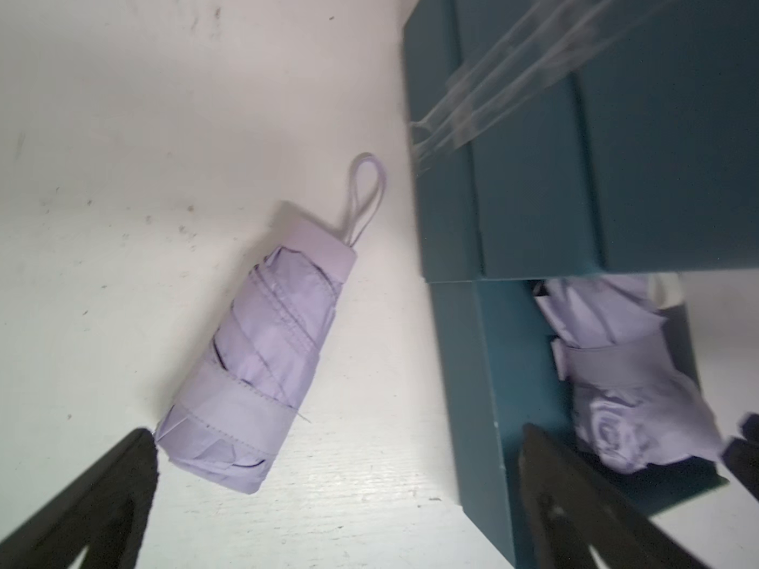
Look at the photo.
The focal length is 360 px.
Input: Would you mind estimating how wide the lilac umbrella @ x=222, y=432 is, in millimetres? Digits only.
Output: 64
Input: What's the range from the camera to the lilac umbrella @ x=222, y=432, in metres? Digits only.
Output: 0.210
